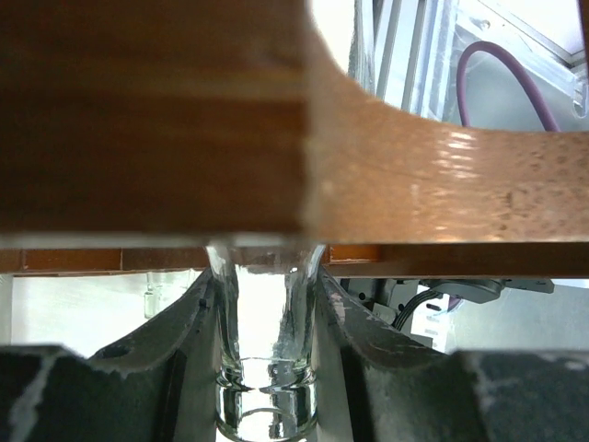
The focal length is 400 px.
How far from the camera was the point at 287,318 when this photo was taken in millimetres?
109

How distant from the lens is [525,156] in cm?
5.4

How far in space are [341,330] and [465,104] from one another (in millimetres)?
391

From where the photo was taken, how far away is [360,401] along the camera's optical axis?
6.5 centimetres

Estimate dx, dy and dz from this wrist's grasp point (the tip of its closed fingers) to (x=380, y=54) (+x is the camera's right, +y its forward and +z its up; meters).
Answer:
(0.089, 0.220, 0.172)

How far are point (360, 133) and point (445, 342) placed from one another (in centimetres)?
35.4

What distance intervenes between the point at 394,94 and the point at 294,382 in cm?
32.0

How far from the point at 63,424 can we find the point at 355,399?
0.153ft

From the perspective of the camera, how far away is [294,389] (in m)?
0.110

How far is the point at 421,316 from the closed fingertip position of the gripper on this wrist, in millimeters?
245

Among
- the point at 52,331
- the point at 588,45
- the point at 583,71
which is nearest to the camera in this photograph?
the point at 588,45

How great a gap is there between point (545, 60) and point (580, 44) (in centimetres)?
6.4

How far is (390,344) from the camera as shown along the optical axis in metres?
0.078

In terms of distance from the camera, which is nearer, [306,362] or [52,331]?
[306,362]

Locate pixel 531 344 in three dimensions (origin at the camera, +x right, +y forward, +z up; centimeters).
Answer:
(23.9, 41.1, -12.5)

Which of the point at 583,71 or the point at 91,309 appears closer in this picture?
the point at 91,309

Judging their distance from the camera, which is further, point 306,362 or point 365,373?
point 306,362

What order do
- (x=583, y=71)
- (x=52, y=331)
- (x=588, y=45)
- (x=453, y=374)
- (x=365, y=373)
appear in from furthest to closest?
(x=583, y=71) → (x=52, y=331) → (x=588, y=45) → (x=365, y=373) → (x=453, y=374)

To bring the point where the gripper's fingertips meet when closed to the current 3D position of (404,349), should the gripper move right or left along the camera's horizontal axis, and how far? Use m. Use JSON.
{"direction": "right", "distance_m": 0.030}

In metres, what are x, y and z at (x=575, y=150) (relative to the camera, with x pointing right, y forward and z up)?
(0.038, 0.055, 0.009)

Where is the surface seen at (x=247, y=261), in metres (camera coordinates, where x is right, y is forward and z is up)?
(-0.013, 0.105, -0.011)

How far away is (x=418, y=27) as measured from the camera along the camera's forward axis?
396mm

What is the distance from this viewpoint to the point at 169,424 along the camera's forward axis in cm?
6.5

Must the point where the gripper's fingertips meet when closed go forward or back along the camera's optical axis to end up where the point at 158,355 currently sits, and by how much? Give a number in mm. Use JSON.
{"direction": "back", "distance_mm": 80}

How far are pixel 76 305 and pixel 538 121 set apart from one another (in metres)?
0.504

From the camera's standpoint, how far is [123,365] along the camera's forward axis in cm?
6.1

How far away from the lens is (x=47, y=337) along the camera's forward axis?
225 mm
